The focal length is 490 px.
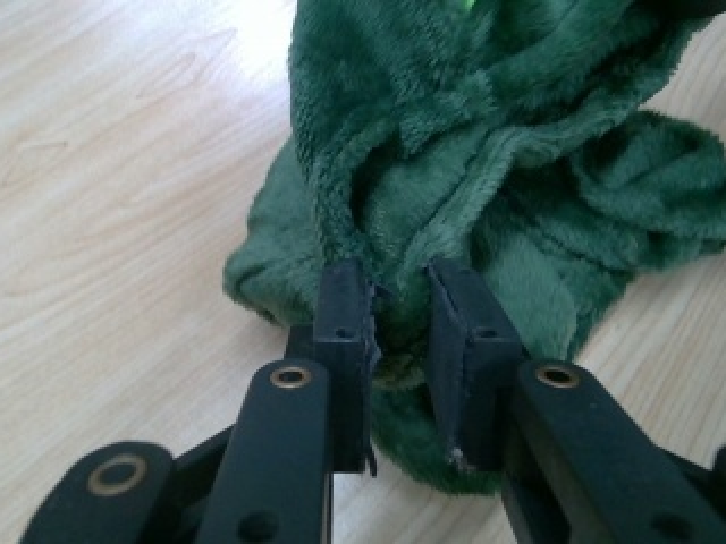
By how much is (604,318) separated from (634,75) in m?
0.083

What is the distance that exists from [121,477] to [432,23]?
3.88 inches

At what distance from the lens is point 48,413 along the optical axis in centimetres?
15.7

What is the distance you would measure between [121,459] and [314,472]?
0.078ft

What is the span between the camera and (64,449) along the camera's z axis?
0.152m

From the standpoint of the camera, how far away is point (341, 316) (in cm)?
8.1

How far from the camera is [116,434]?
0.154 metres

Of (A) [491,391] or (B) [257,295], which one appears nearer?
(A) [491,391]

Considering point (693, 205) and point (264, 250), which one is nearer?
point (264, 250)

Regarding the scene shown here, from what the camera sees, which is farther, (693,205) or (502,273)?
(693,205)

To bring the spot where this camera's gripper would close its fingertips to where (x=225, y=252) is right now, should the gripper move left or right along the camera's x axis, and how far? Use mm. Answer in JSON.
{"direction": "left", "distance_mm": 57}

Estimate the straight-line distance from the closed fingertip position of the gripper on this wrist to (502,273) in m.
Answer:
0.035

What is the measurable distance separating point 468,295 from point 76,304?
15.3cm

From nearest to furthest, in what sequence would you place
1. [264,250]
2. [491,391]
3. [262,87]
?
[491,391]
[264,250]
[262,87]

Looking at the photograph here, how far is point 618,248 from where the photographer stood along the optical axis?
0.509 ft

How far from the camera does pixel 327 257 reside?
101 mm

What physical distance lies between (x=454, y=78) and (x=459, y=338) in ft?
0.197

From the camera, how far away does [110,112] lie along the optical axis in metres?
0.221

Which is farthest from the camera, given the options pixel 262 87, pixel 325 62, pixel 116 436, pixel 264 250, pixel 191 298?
pixel 262 87

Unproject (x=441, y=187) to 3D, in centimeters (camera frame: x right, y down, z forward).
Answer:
(1.7, -1.8, 10.5)

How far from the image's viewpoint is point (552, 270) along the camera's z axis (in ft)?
0.457

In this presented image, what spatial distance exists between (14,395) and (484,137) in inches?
6.65

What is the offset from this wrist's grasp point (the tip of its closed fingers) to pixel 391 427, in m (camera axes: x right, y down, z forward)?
(0.001, 0.029, 0.003)

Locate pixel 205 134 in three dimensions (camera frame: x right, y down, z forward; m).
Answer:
(-0.069, -0.060, 0.212)

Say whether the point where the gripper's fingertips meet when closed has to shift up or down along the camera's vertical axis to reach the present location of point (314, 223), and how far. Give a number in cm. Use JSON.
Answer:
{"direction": "up", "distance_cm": 1.8}

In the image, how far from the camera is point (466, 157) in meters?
0.107

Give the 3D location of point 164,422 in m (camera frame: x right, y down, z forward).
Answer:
(-0.064, 0.048, 0.155)
